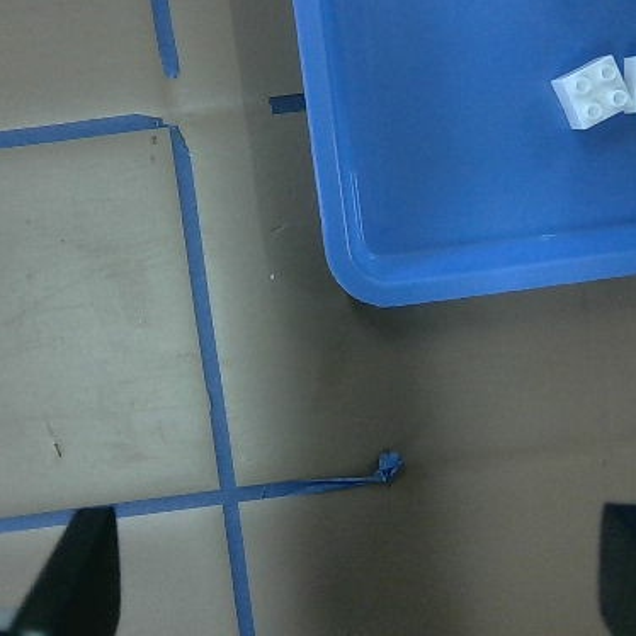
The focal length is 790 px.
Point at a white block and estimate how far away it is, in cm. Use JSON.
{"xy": [590, 92], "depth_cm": 45.0}
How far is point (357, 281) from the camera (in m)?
0.453
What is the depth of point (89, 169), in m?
0.470
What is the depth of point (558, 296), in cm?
48.9
